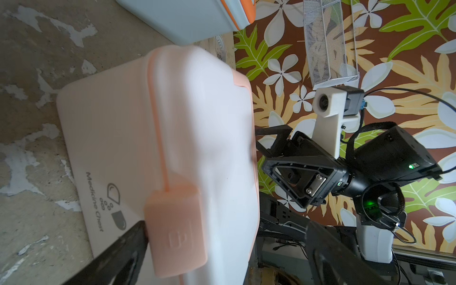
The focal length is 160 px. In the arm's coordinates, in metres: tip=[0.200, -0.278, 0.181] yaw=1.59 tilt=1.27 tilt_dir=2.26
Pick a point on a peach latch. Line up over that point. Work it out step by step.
Peach latch: at (176, 231)
Spot straight below the gripper: (122, 215)
Offset right in the picture: about -0.014 m (measured in the arm's xy plane; from this camera angle, the point appears right of the landing spot)
Offset up in the picture: about 0.000 m
Picture right, in the arm's axes = (cos(yaw), sin(yaw)) = (cos(1.59), sin(1.59)) = (-0.019, 1.000)
Picture up, in the arm's axes = (-sin(yaw), cos(yaw)) = (-1.000, -0.019)
Move = offset right * picture right + offset up * picture up = -0.014 * (-0.019, 1.000) + 0.000 * (-1.000, -0.019) = (0.000, -0.014) m
New position = tip + move = (0.200, -0.278) + (0.000, -0.014) = (0.200, -0.292) m
Distance to move = sqrt(0.000^2 + (-0.014)^2) = 0.014 m
Lined up to begin with (within 0.02 m)? 0.014 < 0.02, so yes
